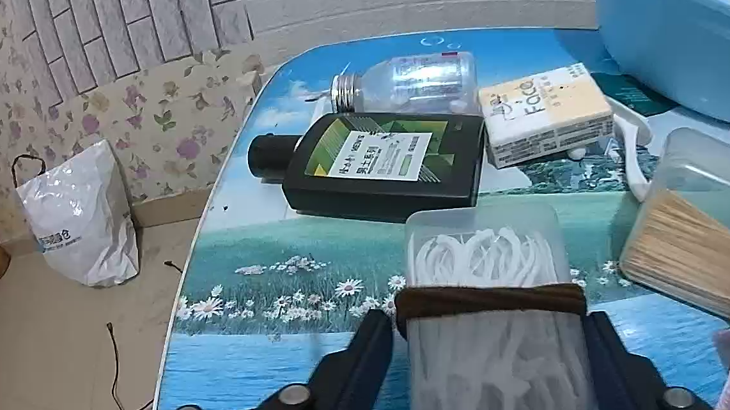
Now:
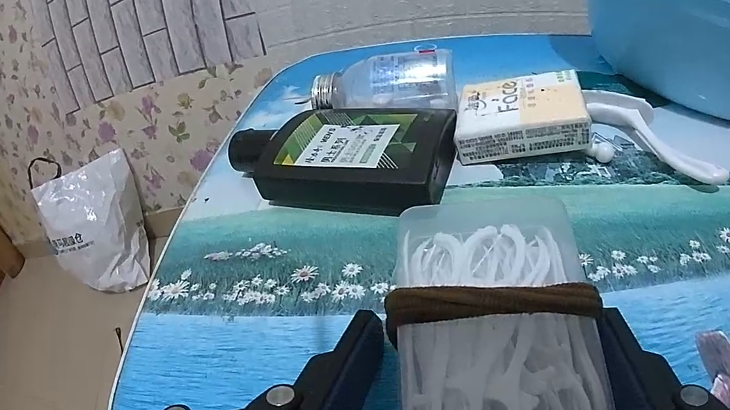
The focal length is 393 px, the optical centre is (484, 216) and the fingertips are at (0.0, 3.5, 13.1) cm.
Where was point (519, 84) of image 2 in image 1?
[536, 83]
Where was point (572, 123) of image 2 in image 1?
[597, 117]
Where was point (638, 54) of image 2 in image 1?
[647, 60]
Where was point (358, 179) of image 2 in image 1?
[398, 192]
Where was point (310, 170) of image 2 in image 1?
[346, 181]
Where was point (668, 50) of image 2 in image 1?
[676, 57]
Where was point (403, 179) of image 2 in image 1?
[446, 193]
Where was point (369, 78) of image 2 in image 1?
[392, 81]
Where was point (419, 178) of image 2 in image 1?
[462, 192]
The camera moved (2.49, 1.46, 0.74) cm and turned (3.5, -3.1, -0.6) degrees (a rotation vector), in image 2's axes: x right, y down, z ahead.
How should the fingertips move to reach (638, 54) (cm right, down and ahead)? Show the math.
In image 1: (647, 60)
Lens distortion: too large to triangulate
Depth ~ 22.8 cm
Right of the camera ~ 10.1 cm
Down from the camera ~ -10.6 cm
Offset = (right, down, depth) - fingertips = (10.1, -10.6, 22.8) - (0.0, 3.5, 13.1) = (10.1, -14.1, 9.7) cm
Between the fingers? no
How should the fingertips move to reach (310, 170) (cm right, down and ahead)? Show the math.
In image 1: (346, 181)
Lens distortion: too large to triangulate
Depth ~ 15.7 cm
Right of the camera ~ -7.5 cm
Down from the camera ~ -2.0 cm
Offset = (right, down, depth) - fingertips = (-7.5, -2.0, 15.7) - (0.0, 3.5, 13.1) = (-7.5, -5.5, 2.6) cm
Between the fingers? no
